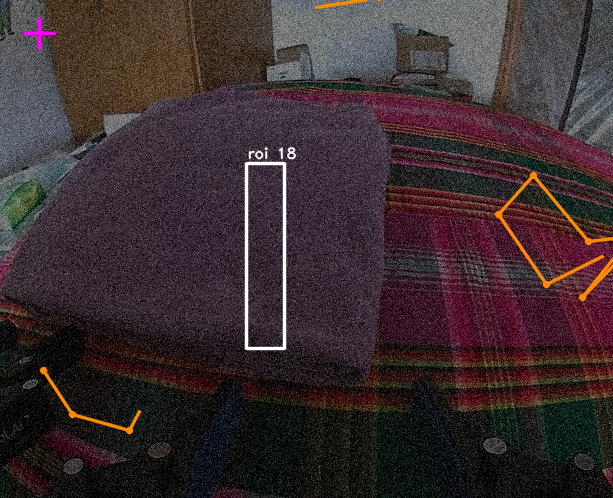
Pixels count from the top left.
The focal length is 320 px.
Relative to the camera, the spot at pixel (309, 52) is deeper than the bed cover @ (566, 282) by 42 inches.
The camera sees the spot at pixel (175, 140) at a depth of 7 inches.
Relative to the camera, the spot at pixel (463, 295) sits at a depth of 6 inches.
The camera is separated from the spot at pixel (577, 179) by 10 inches.
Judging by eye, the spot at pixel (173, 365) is 5 inches from the camera.
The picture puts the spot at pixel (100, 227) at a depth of 5 inches.
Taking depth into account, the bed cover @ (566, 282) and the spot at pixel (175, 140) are 10 inches apart.
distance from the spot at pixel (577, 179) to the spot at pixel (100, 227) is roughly 16 inches
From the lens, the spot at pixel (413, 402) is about 4 inches away.
